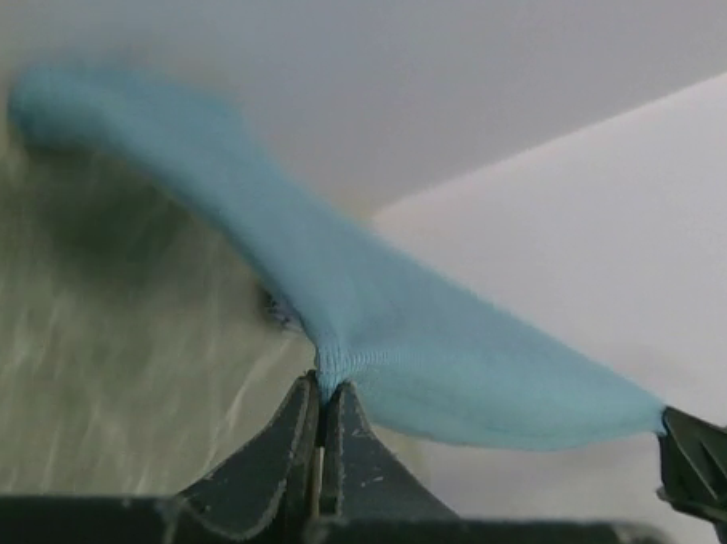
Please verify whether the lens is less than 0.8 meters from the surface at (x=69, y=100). yes
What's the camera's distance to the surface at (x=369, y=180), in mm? 872 millimeters
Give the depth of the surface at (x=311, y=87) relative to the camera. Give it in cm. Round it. 60 centimeters
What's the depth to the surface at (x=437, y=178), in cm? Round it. 93 centimeters
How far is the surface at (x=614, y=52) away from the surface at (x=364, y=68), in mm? 277 millimeters
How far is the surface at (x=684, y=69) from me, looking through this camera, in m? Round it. 0.75 meters
